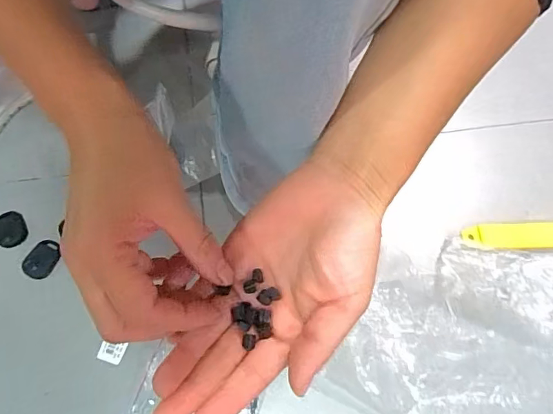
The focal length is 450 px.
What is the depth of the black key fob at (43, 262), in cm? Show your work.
Edges: (56, 242), (27, 277)
Real size: about 4.6 cm
Apparent size = sqrt((56 - 27)^2 + (277 - 242)^2) = 45 px
Depth = focal length * real size / apparent size = 450 * 4.6 / 45 = 46.0 cm
